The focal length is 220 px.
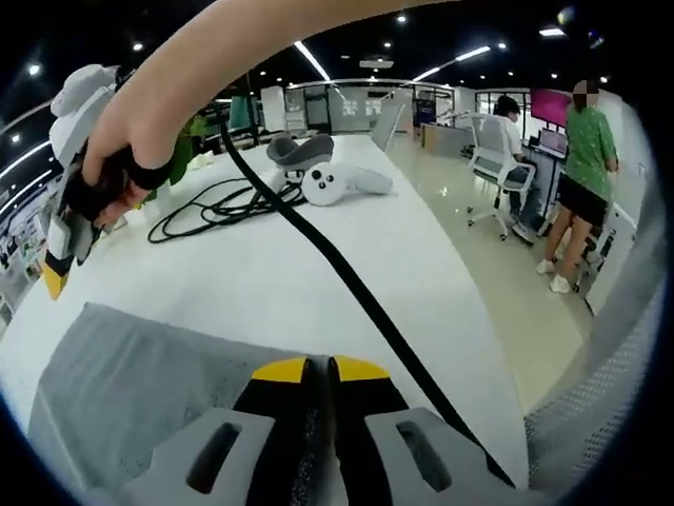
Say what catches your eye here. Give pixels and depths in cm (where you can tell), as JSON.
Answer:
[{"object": "white controller", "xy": [326, 185], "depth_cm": 30.8}, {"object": "white table", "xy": [263, 279], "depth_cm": 19.4}, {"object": "thick black cord", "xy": [348, 285]}]

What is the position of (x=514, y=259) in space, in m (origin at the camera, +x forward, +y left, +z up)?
(1.342, -1.484, -0.026)

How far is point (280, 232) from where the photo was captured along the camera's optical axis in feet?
0.87

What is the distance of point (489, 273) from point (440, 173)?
2.52 metres

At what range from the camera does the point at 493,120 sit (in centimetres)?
107.7

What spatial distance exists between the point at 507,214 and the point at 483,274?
1.07 metres

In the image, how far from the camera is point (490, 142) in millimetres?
1289

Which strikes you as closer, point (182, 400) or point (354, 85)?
point (182, 400)

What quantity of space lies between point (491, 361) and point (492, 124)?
1.84 meters

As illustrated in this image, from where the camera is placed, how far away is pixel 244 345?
13.7 centimetres

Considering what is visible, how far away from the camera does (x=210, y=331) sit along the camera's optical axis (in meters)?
0.15

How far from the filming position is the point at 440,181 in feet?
9.28

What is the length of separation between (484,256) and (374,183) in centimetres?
157.2

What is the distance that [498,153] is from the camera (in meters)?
1.25

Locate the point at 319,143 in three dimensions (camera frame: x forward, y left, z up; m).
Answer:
(0.422, 0.022, 0.234)

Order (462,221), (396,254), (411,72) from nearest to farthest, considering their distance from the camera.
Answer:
(396,254) → (462,221) → (411,72)

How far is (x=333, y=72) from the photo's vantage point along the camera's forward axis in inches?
181.57

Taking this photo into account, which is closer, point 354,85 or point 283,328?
point 283,328
